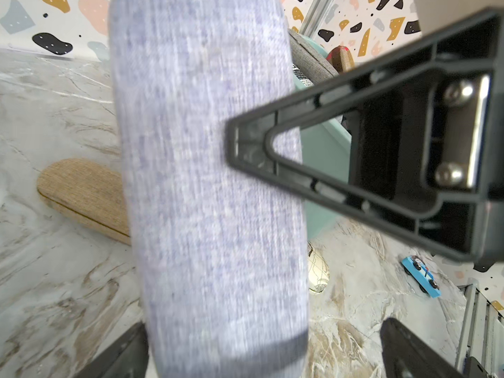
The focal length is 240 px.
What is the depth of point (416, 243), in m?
0.072
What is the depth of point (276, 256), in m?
0.086
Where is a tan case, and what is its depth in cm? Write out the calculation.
Pixel: (84, 194)
Edge pixels: (78, 222), (105, 166)
Apparent span = √((105 − 78)² + (222 − 166)²) = 62 px
True span ≈ 6.3 cm
Distance = focal length × true span / apparent span = 240 × 6.3 / 62 = 24.4 cm
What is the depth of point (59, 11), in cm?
36.5
